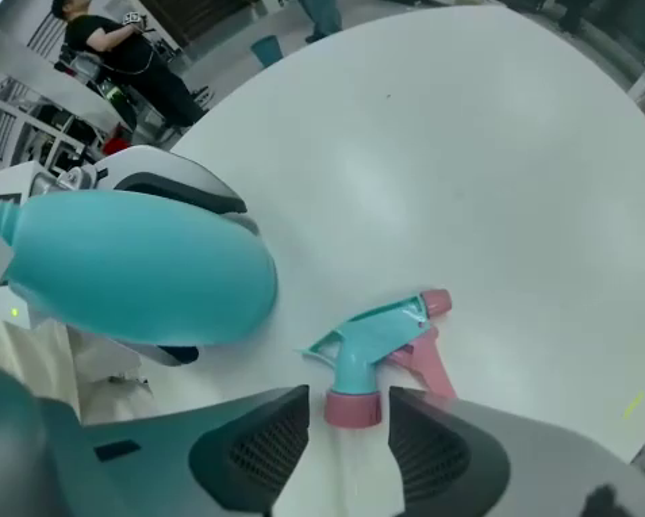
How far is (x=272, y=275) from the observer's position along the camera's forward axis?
0.469ft

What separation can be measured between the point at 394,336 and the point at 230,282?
0.096 metres

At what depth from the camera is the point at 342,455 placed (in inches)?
4.13

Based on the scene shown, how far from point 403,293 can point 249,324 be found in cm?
10.4

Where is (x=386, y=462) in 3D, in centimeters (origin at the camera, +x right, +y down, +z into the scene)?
(4.1, 14.0, 9.5)

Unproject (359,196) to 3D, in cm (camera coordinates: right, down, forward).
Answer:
(2.6, -4.5, 14.5)

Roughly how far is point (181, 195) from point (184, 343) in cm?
9.1

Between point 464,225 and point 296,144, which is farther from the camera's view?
point 296,144

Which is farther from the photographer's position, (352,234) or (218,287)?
(352,234)

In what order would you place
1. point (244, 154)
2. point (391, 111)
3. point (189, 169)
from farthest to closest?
point (244, 154), point (391, 111), point (189, 169)

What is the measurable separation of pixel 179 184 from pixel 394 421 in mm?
191

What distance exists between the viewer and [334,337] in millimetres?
122

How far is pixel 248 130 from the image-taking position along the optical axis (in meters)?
0.200

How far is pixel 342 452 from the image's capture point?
0.105 m

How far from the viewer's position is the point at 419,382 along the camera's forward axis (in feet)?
0.333

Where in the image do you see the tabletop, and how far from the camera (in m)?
(479, 175), 0.123 m

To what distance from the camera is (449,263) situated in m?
0.116

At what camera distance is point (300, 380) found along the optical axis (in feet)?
0.419
